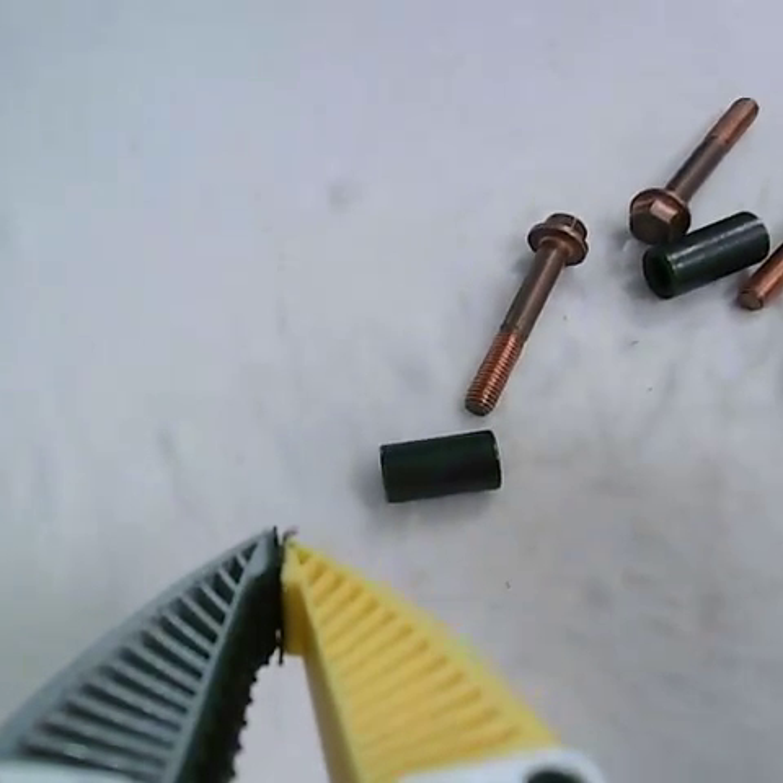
Input: Please work out how wide the lone sleeve located at (441,465) is. (in cm) Number only.
Output: 1.7
Input: What is the real-world size of the lone sleeve located at (441,465) at its longest (cm)? Number only.
Output: 3.4
Input: Camera-to-bolt located at (526,315) range (cm)? Number only.
Output: 23.3
